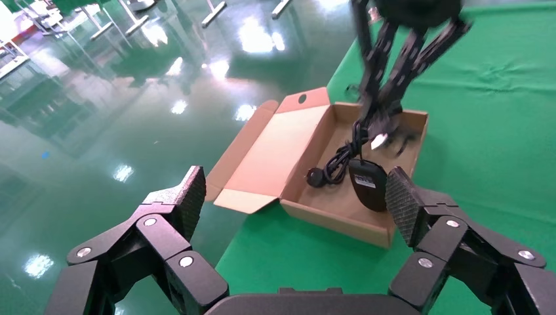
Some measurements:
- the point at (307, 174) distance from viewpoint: 52.1 cm
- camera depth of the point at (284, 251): 46.9 cm
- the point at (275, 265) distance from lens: 46.0 cm
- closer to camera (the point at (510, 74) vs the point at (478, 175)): the point at (478, 175)
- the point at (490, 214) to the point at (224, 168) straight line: 47.8 cm
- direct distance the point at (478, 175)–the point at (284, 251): 32.9 cm
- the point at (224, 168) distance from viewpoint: 62.3 cm
